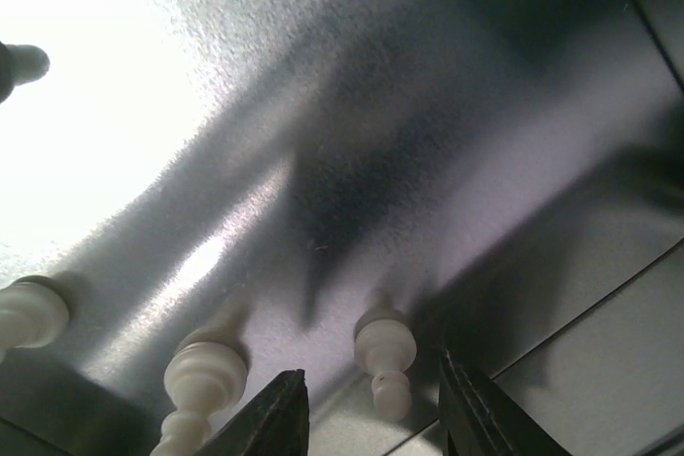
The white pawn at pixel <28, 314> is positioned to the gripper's left.
